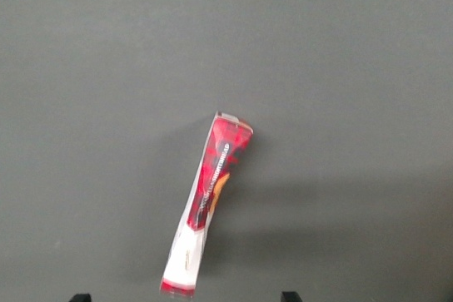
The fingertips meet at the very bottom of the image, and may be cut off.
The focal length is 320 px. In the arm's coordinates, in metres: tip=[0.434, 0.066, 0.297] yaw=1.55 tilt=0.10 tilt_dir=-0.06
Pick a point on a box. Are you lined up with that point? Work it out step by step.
Box: pixel (207, 200)
Where the gripper would land: (196, 189)
Error right in the picture ≈ 0.012 m
Error up in the picture ≈ -0.011 m
Picture right, in the arm's axes = (cos(yaw), sin(yaw)) = (cos(1.55), sin(1.55)) = (0.021, 1.000)
Picture up, in the arm's axes = (-sin(yaw), cos(yaw)) = (-1.000, 0.021)
Move = error right × picture right + error up × picture up = 0.012 × (0.021, 1.000) + (-0.011) × (-1.000, 0.021) = (0.011, 0.012) m
Goal = tip + move = (0.434, 0.066) + (0.011, 0.012) = (0.445, 0.078) m
Length of the move = √(0.011² + 0.012²) = 0.016 m
Lined up (within 0.02 m)? 0.016 < 0.02, so yes
